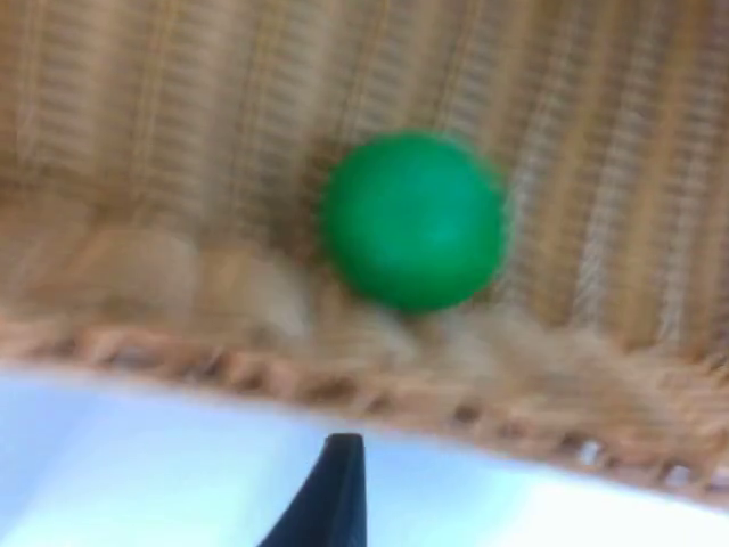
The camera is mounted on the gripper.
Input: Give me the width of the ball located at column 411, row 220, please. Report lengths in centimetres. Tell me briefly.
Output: 4.4 cm or so.
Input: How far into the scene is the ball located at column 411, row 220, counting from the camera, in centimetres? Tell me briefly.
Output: 15.0 cm or so.
